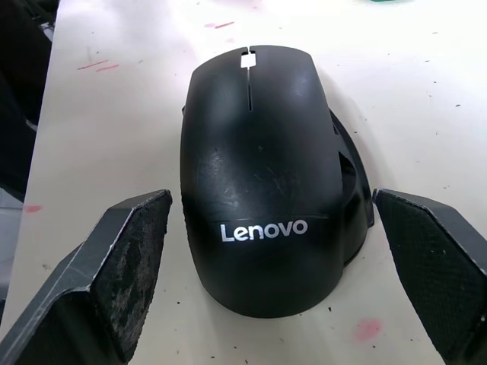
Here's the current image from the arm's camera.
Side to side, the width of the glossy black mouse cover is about 7.0 centimetres.
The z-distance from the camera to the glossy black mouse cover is 9.3 centimetres.
